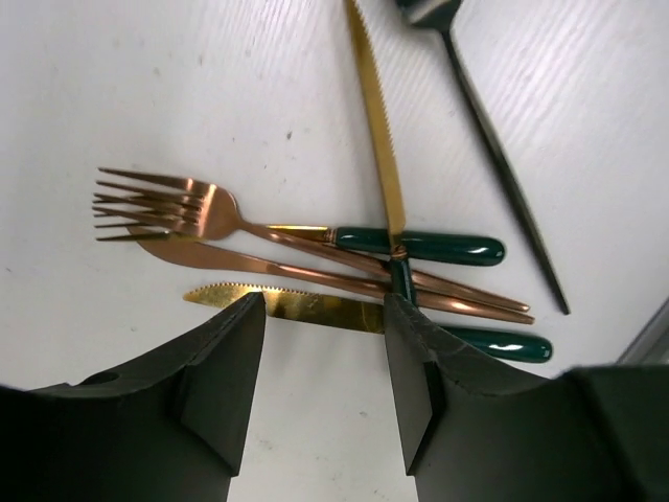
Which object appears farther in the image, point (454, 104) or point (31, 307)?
point (31, 307)

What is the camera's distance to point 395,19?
0.549ft

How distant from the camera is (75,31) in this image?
170 mm

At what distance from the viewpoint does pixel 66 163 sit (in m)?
0.190

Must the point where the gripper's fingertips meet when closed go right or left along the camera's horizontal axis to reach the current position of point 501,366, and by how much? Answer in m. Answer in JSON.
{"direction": "right", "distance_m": 0.038}

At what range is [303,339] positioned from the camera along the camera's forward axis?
0.224 meters

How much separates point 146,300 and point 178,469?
160 mm

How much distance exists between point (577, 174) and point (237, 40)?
164 millimetres

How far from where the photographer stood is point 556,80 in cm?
17.6

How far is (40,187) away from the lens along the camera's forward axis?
19.4 cm

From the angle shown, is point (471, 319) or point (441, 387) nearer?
point (441, 387)

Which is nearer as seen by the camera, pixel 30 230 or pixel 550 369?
pixel 30 230

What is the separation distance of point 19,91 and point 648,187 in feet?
0.956

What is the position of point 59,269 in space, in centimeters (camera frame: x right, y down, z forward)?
(-14.4, 0.6, 21.0)

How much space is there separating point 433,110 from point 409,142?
0.017m

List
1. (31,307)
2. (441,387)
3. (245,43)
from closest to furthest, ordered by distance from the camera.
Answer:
(441,387)
(245,43)
(31,307)

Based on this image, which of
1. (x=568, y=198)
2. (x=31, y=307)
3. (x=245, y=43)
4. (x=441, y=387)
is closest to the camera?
(x=441, y=387)

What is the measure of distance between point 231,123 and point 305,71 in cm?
4.0

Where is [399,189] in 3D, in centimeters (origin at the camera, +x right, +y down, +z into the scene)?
(2.9, -3.1, 19.2)

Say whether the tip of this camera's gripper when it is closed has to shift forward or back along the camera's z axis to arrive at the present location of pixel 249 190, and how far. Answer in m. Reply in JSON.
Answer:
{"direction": "forward", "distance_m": 0.045}

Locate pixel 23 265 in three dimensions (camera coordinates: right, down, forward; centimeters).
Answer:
(-16.2, 0.4, 20.9)

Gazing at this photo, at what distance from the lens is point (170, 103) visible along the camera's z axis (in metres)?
0.180

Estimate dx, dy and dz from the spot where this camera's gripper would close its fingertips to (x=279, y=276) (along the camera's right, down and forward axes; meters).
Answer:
(-0.024, -0.006, 0.061)

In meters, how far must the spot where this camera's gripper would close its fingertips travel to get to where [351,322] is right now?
0.072

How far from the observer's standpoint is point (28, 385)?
0.778 feet

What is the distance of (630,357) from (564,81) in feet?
0.515

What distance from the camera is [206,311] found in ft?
0.716
